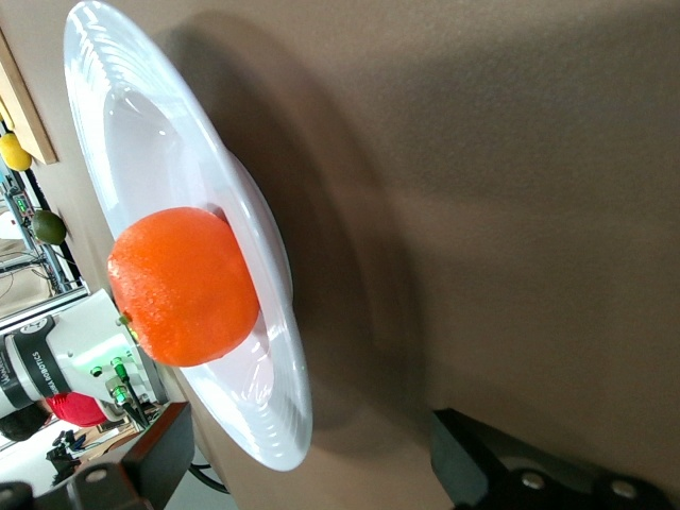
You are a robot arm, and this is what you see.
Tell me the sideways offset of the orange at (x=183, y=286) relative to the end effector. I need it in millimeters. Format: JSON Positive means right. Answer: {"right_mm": -55}
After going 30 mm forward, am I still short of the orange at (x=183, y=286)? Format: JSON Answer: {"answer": false}
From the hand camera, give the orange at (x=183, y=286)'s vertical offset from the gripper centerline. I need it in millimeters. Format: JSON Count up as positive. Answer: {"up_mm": 47}
